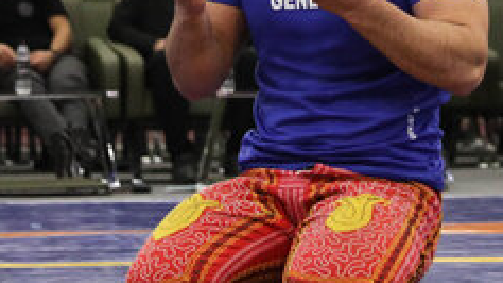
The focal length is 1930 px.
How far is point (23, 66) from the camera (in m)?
9.078
